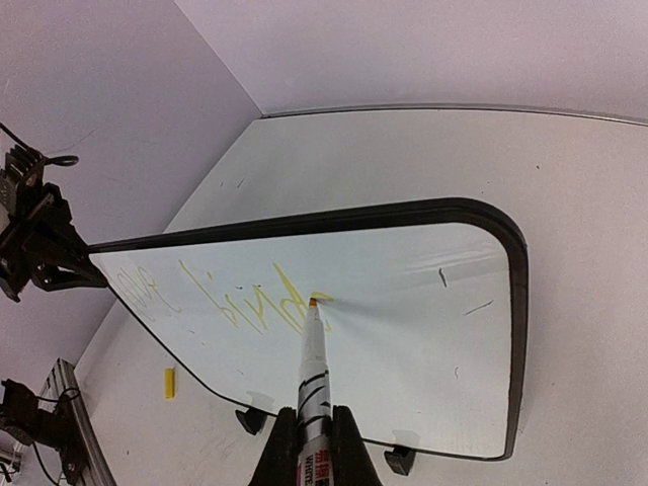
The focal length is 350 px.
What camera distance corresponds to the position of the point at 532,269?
274 mm

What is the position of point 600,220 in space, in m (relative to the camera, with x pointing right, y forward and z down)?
(0.272, 0.257, -0.023)

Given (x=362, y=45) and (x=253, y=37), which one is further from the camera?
(x=253, y=37)

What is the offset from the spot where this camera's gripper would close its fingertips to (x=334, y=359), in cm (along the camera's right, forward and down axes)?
(0.7, 7.6, 0.7)

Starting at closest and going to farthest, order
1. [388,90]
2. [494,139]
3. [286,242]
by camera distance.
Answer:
[286,242]
[494,139]
[388,90]

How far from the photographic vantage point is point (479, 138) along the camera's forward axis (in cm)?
39.9

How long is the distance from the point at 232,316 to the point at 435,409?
0.399 feet

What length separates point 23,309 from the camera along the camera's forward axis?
52.1 centimetres

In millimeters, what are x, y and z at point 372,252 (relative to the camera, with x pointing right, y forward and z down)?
(17, 107, 3)

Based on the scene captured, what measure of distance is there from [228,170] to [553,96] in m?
0.606

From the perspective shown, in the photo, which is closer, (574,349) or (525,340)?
(525,340)

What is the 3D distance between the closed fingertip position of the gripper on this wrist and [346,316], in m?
0.050

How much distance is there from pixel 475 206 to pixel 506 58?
423 millimetres

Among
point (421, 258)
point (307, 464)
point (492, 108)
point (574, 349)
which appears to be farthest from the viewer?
point (492, 108)

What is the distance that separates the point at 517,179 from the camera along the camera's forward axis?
335 millimetres

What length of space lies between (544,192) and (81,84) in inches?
30.08

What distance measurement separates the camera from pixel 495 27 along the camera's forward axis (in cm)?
34.0

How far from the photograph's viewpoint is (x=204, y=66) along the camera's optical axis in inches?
27.26

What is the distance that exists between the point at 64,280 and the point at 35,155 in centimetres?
12.0

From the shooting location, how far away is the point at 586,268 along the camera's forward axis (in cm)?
24.4

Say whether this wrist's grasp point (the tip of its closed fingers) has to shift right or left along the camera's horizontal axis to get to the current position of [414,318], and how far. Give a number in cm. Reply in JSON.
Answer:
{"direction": "right", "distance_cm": 3.3}

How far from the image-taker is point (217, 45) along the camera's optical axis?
2.204 ft

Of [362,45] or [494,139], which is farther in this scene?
[362,45]

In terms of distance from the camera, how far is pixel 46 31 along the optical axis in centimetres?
43.2

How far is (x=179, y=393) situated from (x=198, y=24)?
71.9 cm

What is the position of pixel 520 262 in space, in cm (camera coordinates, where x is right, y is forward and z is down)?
(5.6, 8.4, 0.5)

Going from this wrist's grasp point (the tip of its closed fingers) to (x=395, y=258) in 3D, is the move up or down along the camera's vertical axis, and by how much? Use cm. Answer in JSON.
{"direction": "up", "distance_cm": 4.7}
